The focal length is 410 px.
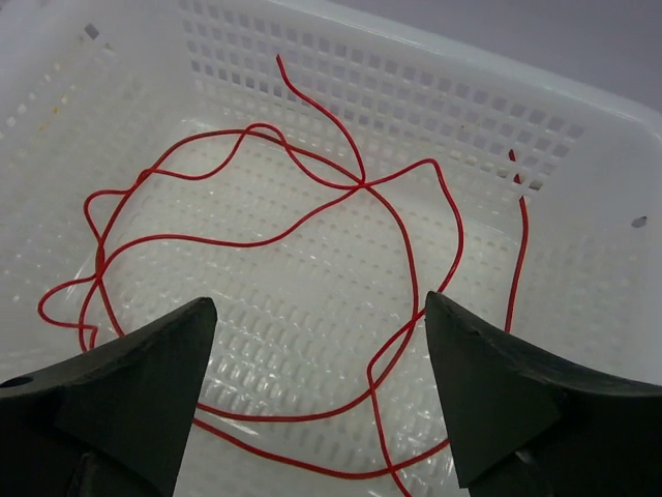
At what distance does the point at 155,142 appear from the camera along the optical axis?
0.995 ft

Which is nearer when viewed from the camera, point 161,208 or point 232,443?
point 232,443

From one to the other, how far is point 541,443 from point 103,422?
8.0 cm

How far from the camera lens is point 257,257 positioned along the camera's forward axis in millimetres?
278

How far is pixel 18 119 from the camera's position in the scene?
225 mm

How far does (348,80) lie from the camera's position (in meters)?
0.252

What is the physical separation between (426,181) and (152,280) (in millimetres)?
199

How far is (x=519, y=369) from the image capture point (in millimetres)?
80

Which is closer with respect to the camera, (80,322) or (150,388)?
(150,388)

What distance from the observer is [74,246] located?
0.888 feet

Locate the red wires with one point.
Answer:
[361,186]

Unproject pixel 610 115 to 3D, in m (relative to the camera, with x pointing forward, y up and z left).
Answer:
(0.206, 0.069, -0.141)

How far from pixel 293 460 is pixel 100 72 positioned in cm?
26.5

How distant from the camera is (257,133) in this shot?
1.008 ft

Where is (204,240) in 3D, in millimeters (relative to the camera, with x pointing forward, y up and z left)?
(280, 7, 88)

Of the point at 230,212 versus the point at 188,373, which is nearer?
the point at 188,373

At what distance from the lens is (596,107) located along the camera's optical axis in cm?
20.6

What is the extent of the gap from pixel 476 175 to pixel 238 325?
18.6 centimetres
